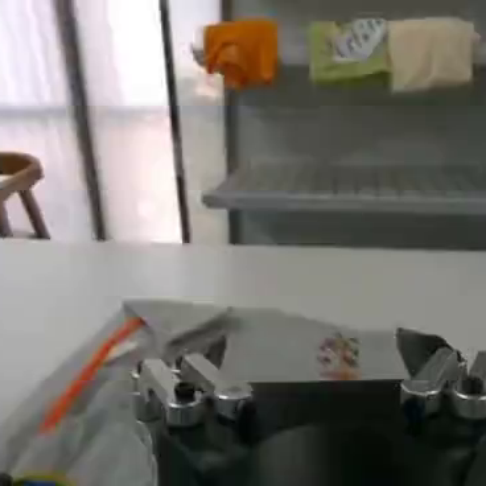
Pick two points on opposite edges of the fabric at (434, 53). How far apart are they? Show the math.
Real span ≈ 19.2 cm
Opposite edges: (389, 56), (472, 51)
Apparent span = √((472 − 389)² + (56 − 51)²) = 83 px
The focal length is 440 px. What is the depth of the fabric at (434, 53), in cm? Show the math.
Distance from the camera = focal length × real span ÷ apparent span = 440 × 19.2 ÷ 83 = 101.8 cm
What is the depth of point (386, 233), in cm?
152.8
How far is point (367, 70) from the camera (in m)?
1.032
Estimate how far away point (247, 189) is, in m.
1.230
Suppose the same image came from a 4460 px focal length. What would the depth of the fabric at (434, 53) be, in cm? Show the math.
Distance from the camera = focal length × real span ÷ apparent span = 4460 × 19.2 ÷ 83 = 1031.7 cm
